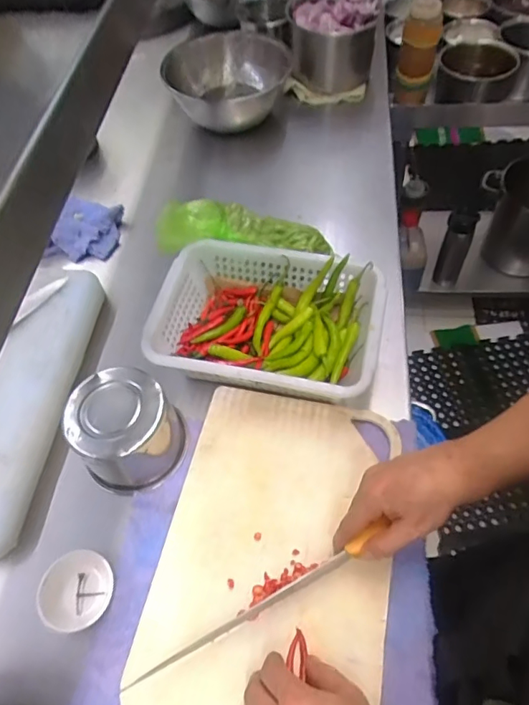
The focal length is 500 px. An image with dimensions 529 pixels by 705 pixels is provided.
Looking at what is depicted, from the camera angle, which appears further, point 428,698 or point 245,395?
point 245,395

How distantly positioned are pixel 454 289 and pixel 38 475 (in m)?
1.297

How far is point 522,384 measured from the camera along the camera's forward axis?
1541mm

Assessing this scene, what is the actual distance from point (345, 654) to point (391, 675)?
0.043 meters

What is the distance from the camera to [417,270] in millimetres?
1374

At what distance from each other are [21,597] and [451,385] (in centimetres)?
131.7

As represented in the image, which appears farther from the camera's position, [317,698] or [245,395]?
[245,395]

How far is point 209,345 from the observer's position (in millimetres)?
599

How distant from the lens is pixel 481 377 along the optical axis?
1.545 m

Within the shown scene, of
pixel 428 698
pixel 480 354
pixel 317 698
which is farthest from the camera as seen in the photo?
pixel 480 354

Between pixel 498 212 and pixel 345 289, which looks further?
pixel 498 212

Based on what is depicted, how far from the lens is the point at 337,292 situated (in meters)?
0.650

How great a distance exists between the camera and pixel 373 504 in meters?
0.447

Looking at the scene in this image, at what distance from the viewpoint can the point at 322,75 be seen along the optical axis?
892 millimetres

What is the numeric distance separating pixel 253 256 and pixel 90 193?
38.2 centimetres

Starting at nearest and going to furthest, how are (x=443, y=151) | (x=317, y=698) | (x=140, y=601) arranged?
1. (x=317, y=698)
2. (x=140, y=601)
3. (x=443, y=151)

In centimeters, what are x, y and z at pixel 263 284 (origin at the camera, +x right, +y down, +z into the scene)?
(-0.1, -9.0, 67.0)

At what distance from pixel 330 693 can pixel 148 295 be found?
1.752 feet

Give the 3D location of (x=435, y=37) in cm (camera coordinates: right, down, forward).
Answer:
(31.8, -58.5, 93.5)

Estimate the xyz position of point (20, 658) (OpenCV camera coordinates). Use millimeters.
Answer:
(-236, 296, 482)

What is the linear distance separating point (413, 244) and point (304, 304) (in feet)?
2.717

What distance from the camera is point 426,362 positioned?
5.182ft

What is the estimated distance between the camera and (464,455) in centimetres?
43.3
